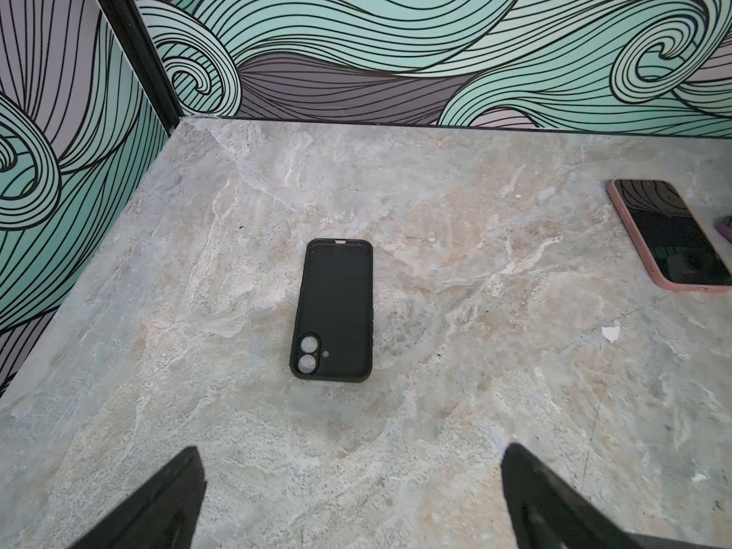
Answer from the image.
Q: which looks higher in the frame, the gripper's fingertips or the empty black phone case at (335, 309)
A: The empty black phone case at (335, 309).
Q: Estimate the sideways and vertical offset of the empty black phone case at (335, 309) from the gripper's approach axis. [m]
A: 0.011 meters left, then 0.074 meters down.
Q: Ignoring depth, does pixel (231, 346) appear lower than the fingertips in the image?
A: No.
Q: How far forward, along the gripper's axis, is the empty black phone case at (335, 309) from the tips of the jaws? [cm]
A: Approx. 20.5 centimeters.
